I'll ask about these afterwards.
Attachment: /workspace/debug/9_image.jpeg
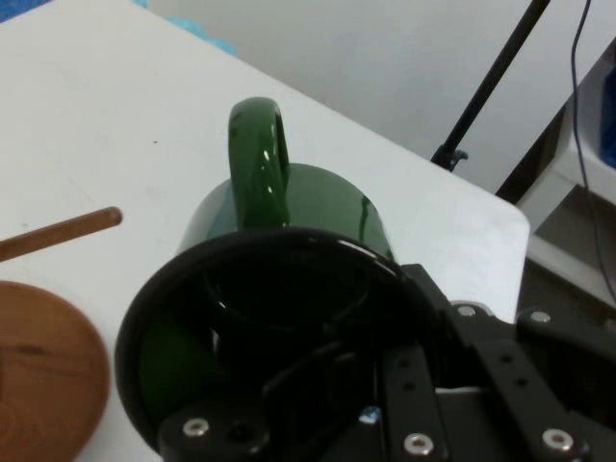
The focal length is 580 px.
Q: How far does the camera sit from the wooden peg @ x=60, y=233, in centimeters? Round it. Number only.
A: 27
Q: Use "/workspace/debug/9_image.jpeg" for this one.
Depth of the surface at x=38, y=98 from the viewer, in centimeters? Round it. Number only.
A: 55
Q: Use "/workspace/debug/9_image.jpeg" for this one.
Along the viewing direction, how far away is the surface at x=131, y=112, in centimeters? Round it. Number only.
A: 58
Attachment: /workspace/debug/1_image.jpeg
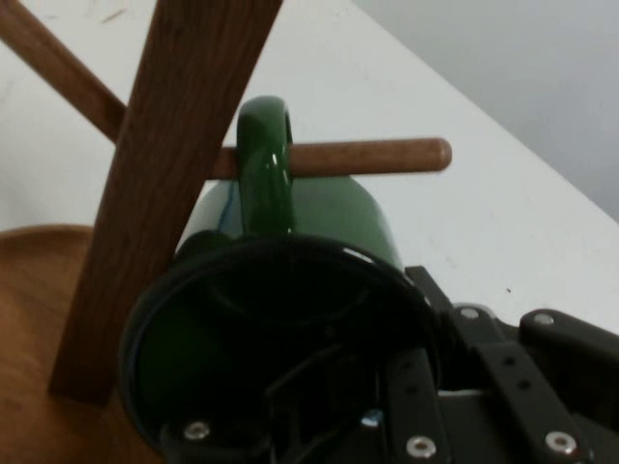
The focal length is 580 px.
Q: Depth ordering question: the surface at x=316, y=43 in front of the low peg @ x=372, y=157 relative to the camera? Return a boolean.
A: false
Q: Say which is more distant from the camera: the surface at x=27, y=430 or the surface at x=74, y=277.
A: surface at x=74, y=277
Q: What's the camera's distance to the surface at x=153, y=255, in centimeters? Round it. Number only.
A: 16
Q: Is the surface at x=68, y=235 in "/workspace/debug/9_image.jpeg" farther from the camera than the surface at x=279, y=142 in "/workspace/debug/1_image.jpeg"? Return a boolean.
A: true
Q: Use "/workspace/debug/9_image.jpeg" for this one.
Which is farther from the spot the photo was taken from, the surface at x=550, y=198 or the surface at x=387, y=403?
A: surface at x=550, y=198
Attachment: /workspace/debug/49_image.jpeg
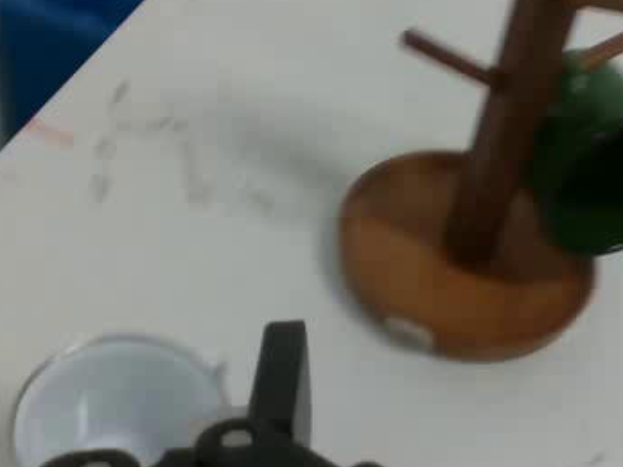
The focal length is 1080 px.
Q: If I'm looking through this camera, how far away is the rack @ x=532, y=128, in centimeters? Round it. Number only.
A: 52
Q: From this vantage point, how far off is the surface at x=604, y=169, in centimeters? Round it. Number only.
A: 59
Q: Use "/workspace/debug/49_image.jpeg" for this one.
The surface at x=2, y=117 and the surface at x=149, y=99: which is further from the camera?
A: surface at x=2, y=117
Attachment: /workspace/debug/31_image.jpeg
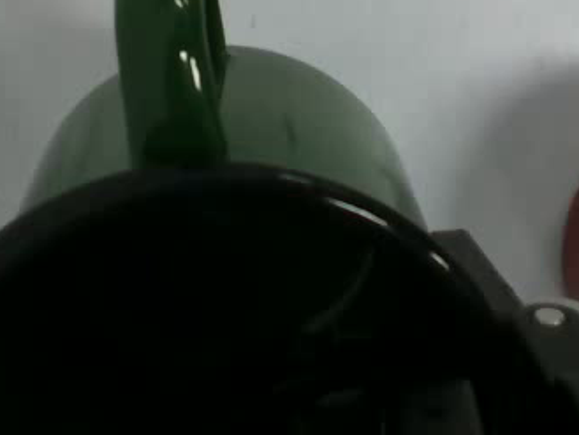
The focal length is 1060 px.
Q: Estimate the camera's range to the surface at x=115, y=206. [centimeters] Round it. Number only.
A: 13
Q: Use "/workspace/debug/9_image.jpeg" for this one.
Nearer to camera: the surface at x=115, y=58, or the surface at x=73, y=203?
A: surface at x=73, y=203
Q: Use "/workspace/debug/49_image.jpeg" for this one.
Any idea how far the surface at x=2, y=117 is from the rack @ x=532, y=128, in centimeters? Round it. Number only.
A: 55
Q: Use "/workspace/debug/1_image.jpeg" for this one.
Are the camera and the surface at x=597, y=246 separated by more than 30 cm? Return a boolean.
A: true
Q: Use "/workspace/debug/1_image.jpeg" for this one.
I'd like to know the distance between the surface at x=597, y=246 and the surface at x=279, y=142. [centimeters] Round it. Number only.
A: 45
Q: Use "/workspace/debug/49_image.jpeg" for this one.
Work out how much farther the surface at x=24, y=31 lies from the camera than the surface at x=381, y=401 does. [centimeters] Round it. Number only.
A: 30
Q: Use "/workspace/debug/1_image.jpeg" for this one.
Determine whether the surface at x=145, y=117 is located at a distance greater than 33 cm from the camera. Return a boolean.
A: false
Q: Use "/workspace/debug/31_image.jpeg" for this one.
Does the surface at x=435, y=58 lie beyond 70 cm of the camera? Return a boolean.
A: false
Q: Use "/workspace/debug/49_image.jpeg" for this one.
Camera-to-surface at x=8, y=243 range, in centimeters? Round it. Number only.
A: 59
